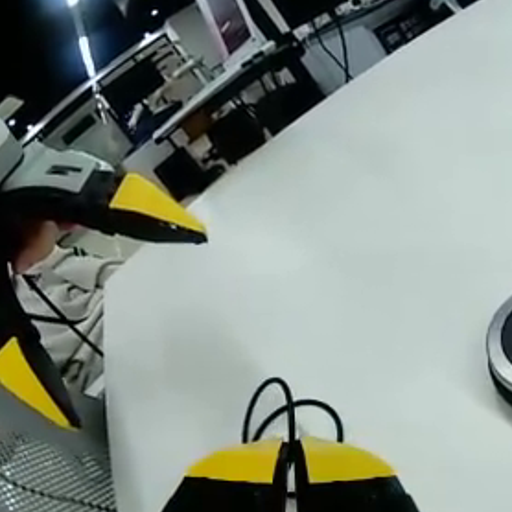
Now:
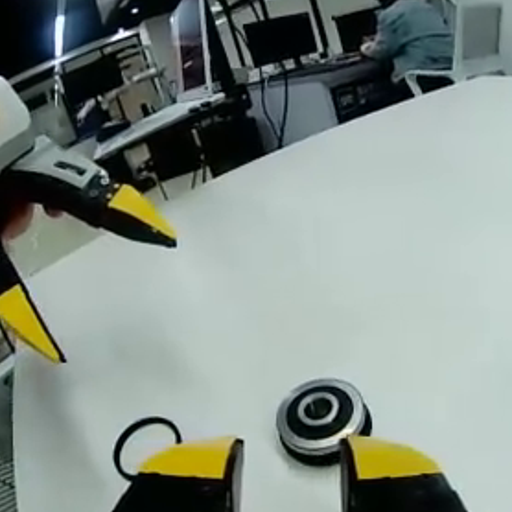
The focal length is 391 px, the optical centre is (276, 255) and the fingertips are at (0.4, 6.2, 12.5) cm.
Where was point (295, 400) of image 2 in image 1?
[508, 322]
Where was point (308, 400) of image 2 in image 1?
out of view
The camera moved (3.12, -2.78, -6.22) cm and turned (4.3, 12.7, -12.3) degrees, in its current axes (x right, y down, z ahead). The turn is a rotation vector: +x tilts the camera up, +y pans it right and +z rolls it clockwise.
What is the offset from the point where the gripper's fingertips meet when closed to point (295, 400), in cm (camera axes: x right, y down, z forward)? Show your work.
In image 1: (508, 322)
Lens distortion: too large to triangulate
Depth by eye ≈ 17.6 cm
Right of the camera ≈ 0.9 cm
Down from the camera ≈ 6.8 cm
Offset = (right, down, depth) - fingertips = (0.9, 6.8, 17.6) - (0.4, 6.2, 12.5) = (0.5, 0.6, 5.1) cm
Is that point where the fingertips would close? no
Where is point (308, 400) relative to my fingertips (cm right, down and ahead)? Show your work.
In image 1: out of view, so can't triangulate
Depth by eye ≈ 17.3 cm
Right of the camera ≈ 1.5 cm
Down from the camera ≈ 6.7 cm
Offset = (right, down, depth) - fingertips = (1.5, 6.7, 17.3) - (0.4, 6.2, 12.5) = (1.1, 0.5, 4.8) cm
Is that point where the fingertips would close? no
